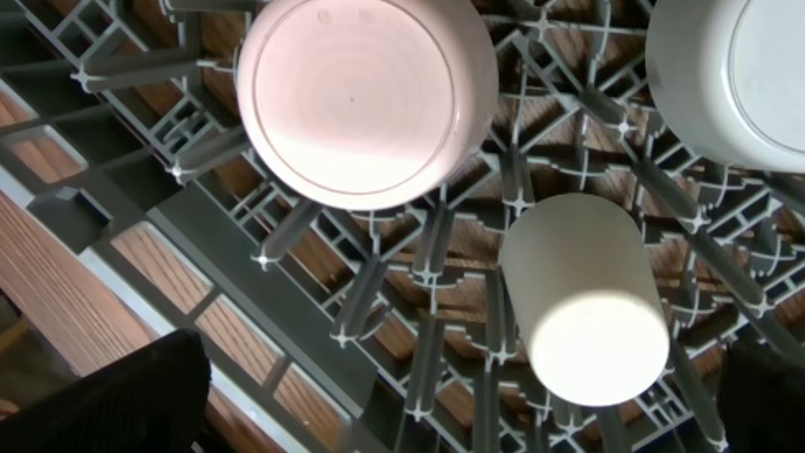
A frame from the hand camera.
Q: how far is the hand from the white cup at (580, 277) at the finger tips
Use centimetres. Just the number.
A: 13.1
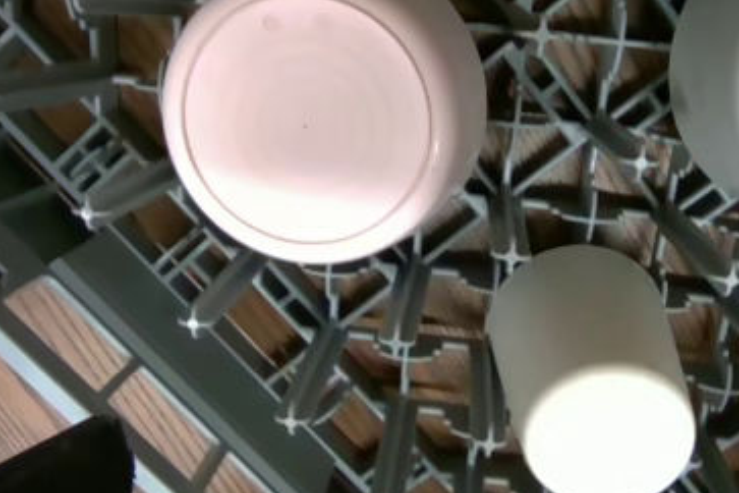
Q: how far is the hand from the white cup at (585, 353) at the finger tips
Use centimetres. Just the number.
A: 12.7
